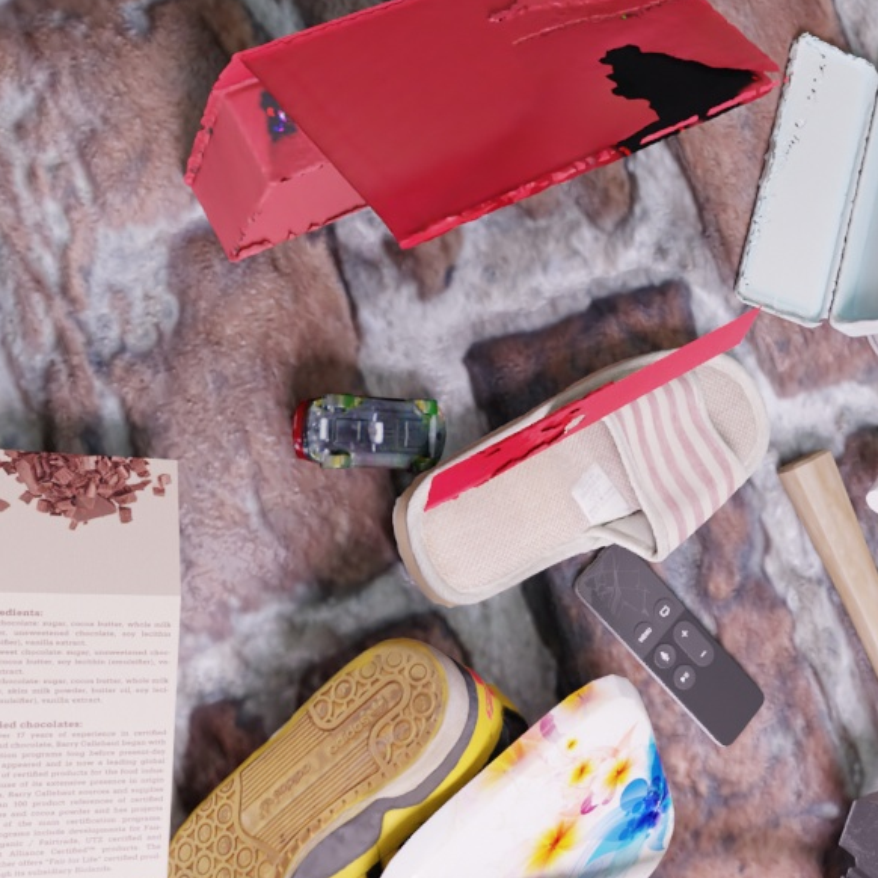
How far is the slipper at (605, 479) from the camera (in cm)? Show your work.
Opposite edges: (417, 588), (757, 387)
Physical span parallel to the image plane ~ 23.2 cm
Span in pixels = sqrt((757 - 417)**2 + (588 - 387)**2) = 395 px
Focal length ~ 1380 px
Depth = focal length * physical span / span in pixels = 1380 * 23.2 / 395 = 81.1 cm
